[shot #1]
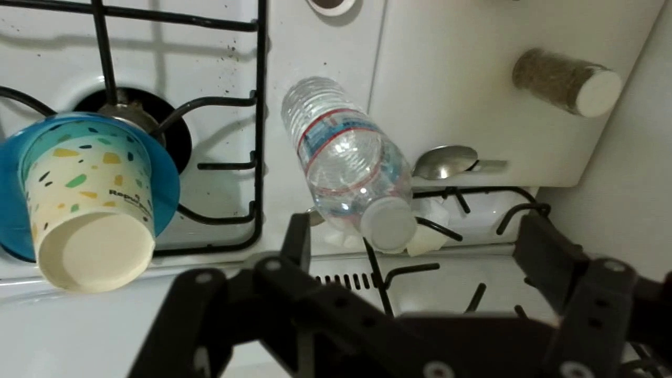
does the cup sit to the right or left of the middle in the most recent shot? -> left
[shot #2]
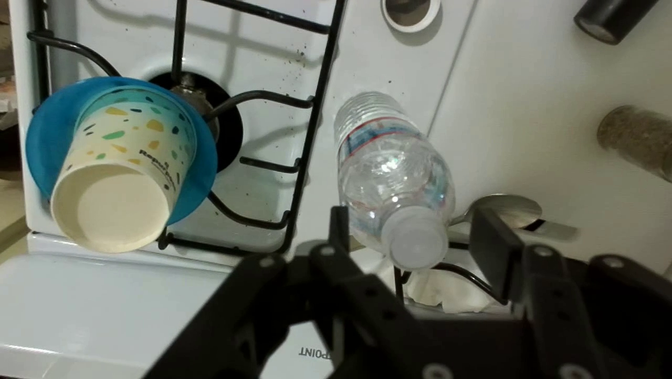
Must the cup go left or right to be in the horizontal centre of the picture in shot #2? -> right
